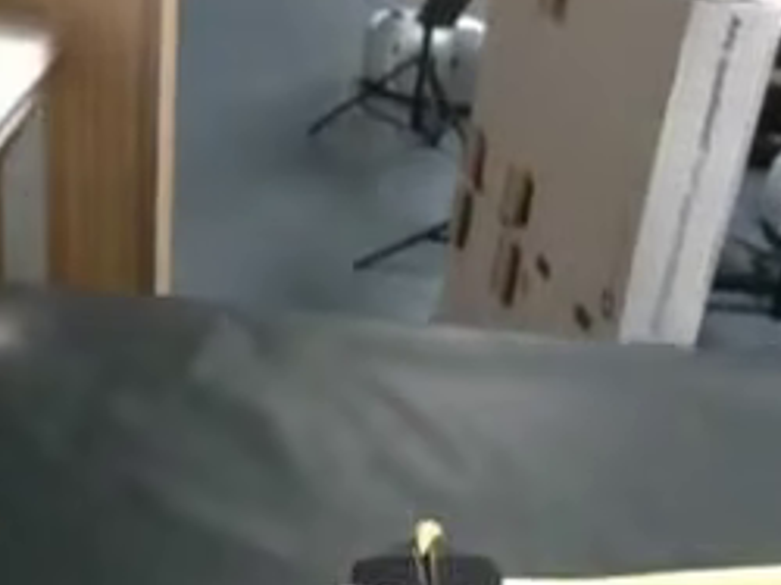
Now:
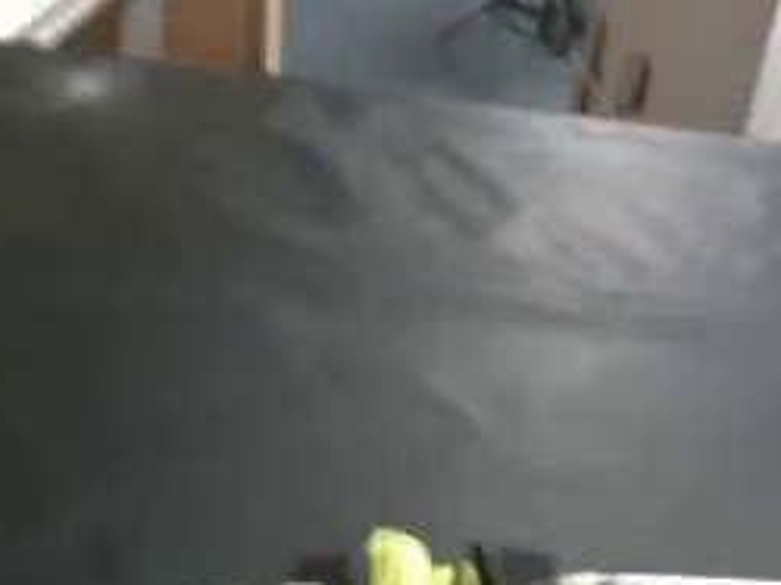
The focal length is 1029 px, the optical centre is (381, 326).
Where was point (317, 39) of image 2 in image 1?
[189, 132]
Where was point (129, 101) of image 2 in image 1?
[45, 349]
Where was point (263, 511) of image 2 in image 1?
out of view
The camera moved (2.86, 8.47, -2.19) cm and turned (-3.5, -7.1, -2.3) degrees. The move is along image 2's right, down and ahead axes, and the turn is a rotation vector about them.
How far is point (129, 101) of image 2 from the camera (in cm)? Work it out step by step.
In image 1: (45, 349)
Lens distortion: small
With the camera's turn undone = (45, 349) rotated by (3.5, 7.1, 2.3) degrees = (182, 276)
Parallax in y = 276 - 101 = 175 px
Pixels from centre = 276 - 326 = -50 px
Depth = (focal length * move down - pixels from centre * move ahead) / parallax = (1029 * 8.47 - (-50) * (-2.19)) / 175 = (8715.63 - 109.5) / 175 = 8606.13 / 175 = 49.2 cm
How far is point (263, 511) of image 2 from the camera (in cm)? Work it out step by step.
In image 1: out of view, so can't triangulate
Depth by eye ≈ 26.6 cm
